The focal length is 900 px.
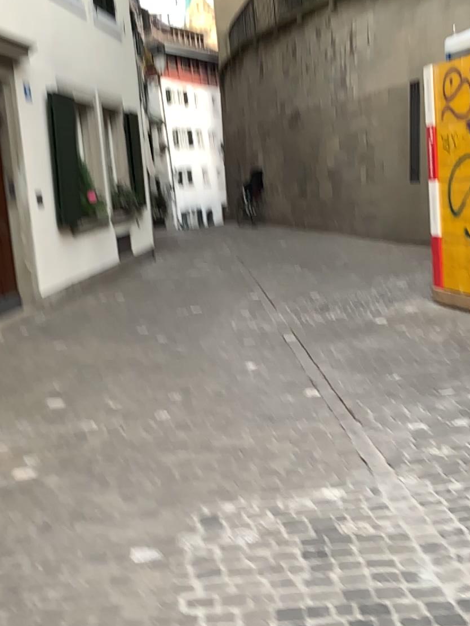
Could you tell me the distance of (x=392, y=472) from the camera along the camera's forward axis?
4.23m

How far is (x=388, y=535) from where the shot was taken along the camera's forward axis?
11.6ft

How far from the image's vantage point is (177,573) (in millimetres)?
3310

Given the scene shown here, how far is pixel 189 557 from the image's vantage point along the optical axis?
3453 millimetres

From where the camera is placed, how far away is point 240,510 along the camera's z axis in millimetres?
3889
